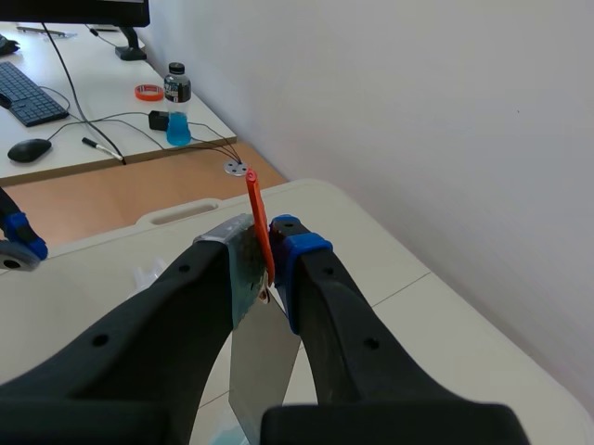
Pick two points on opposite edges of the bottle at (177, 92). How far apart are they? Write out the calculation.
Physical size ≈ 22.7 cm
Opposite edges: (177, 63), (177, 146)
Size in pixels = 146 − 63 = 83 px
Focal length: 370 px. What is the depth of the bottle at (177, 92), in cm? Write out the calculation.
Distance from the camera = focal length × physical size ÷ size in pixels = 370 × 22.7 ÷ 83 = 101.2 cm
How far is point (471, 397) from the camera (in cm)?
41.4
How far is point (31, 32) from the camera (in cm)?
141.5
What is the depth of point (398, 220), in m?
0.762
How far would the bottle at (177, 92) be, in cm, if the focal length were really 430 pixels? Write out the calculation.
Distance from the camera = focal length × physical size ÷ size in pixels = 430 × 22.7 ÷ 83 = 117.6 cm
